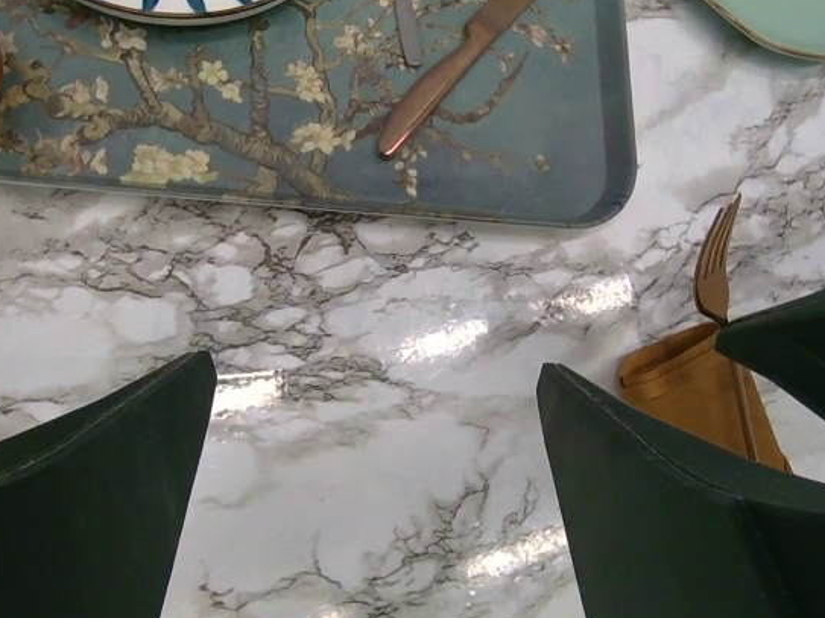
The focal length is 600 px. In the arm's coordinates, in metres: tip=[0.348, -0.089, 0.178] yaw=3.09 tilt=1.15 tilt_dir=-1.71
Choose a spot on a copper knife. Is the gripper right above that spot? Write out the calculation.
Copper knife: at (508, 2)
Going straight down, the gripper lands at: (323, 423)
Gap right in the picture ≈ 0.104 m
Gap up in the picture ≈ 0.257 m
Picture right, in the arm's axes = (cos(yaw), sin(yaw)) = (cos(3.09), sin(3.09)) = (-0.999, 0.052)
Picture up, in the arm's axes = (-sin(yaw), cos(yaw)) = (-0.052, -0.999)
Move = gap right * picture right + gap up * picture up = 0.104 * (-0.999, 0.052) + 0.257 * (-0.052, -0.999) = (-0.117, -0.251) m
Goal = tip + move = (0.348, -0.089) + (-0.117, -0.251) = (0.231, -0.340) m
Length of the move = sqrt((-0.117)^2 + (-0.251)^2) = 0.277 m
Lined up (within 0.02 m)? 0.277 >= 0.02, so no
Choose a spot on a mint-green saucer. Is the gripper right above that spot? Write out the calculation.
Mint-green saucer: at (792, 12)
Going straight down, the gripper lands at: (323, 423)
Gap right in the picture ≈ 0.317 m
Gap up in the picture ≈ 0.285 m
Picture right, in the arm's axes = (cos(yaw), sin(yaw)) = (cos(3.09), sin(3.09)) = (-0.999, 0.052)
Picture up, in the arm's axes = (-sin(yaw), cos(yaw)) = (-0.052, -0.999)
Move = gap right * picture right + gap up * picture up = 0.317 * (-0.999, 0.052) + 0.285 * (-0.052, -0.999) = (-0.332, -0.268) m
Goal = tip + move = (0.348, -0.089) + (-0.332, -0.268) = (0.016, -0.357) m
Length of the move = sqrt((-0.332)^2 + (-0.268)^2) = 0.427 m
Lined up (within 0.02 m)? 0.427 >= 0.02, so no
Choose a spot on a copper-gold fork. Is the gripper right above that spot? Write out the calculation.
Copper-gold fork: at (711, 286)
Going straight down, the gripper lands at: (323, 423)
Gap right in the picture ≈ 0.173 m
Gap up in the picture ≈ 0.060 m
Picture right, in the arm's axes = (cos(yaw), sin(yaw)) = (cos(3.09), sin(3.09)) = (-0.999, 0.052)
Picture up, in the arm's axes = (-sin(yaw), cos(yaw)) = (-0.052, -0.999)
Move = gap right * picture right + gap up * picture up = 0.173 * (-0.999, 0.052) + 0.060 * (-0.052, -0.999) = (-0.176, -0.051) m
Goal = tip + move = (0.348, -0.089) + (-0.176, -0.051) = (0.172, -0.140) m
Length of the move = sqrt((-0.176)^2 + (-0.051)^2) = 0.183 m
Lined up (within 0.02 m)? 0.183 >= 0.02, so no
